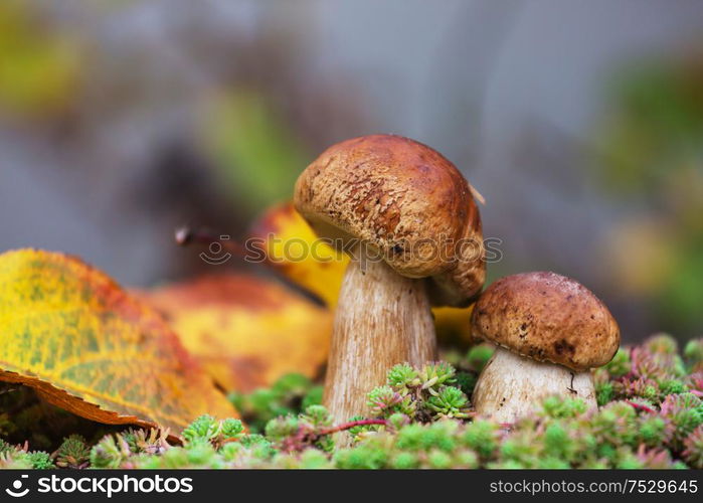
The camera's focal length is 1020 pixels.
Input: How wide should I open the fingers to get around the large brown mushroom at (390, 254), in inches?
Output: My estimate is 2.4 in.
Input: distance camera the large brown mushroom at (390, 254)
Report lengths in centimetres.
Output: Around 36.5 cm.
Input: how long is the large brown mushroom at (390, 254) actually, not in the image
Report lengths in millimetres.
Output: It measures roughly 100 mm.
